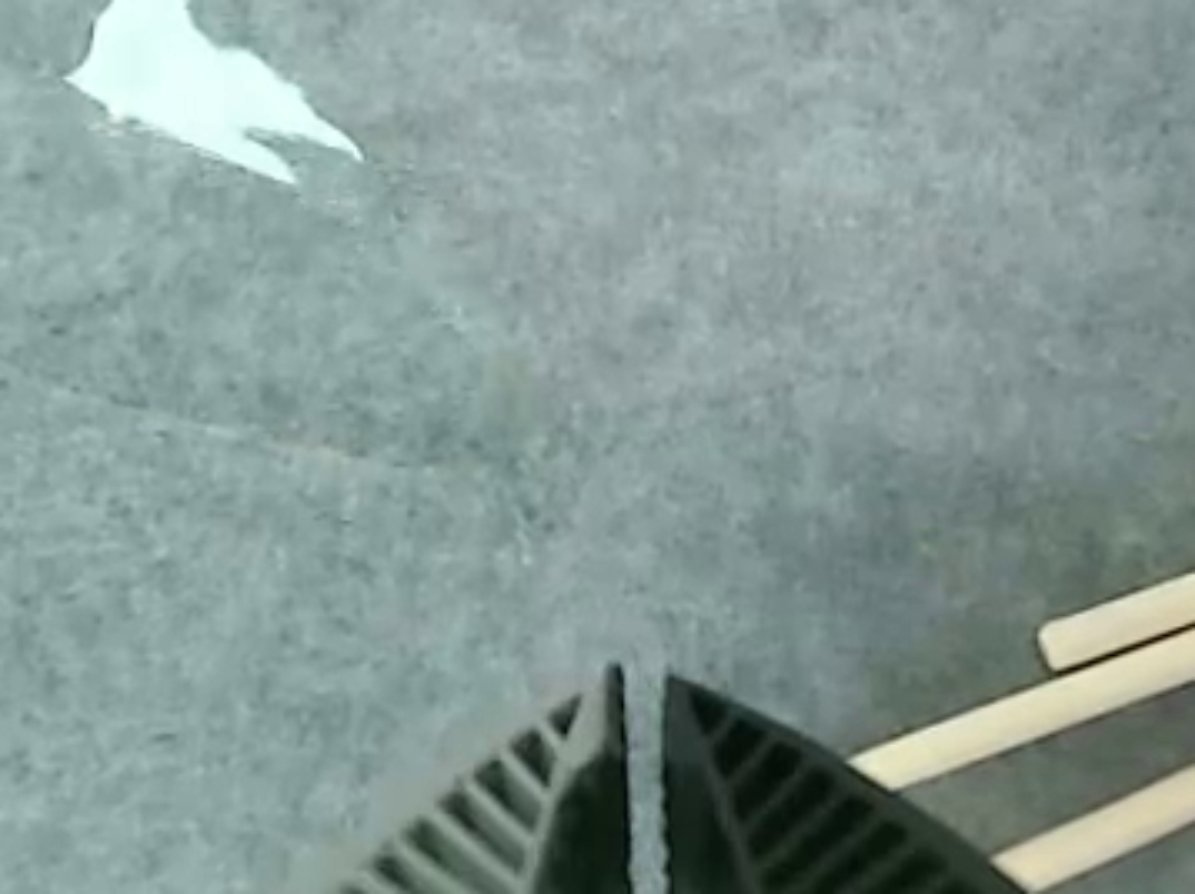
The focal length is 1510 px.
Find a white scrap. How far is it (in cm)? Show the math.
Position in the image: (205, 75)
Edges: (109, 8), (279, 182)
Apparent size = √((279 − 109)² + (182 − 8)²) = 243 px
Real size ≈ 2.4 cm
Distance from the camera = focal length × real size ÷ apparent size = 1510 × 2.4 ÷ 243 = 14.9 cm
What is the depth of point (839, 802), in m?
0.107
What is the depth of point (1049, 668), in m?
0.161
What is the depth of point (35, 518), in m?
0.155
